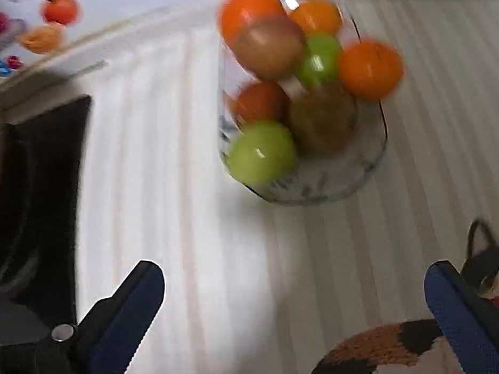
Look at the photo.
(1) teleop here, will the green fruit at <262, 154> fit between the pads at 2.4 centimeters open? Format: JSON
Solution: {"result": false}
(2) Please report the distance between the lens and the large deep-orange fruit at <368, 65>. Measure in cm. Format: JSON
Solution: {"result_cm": 26.9}
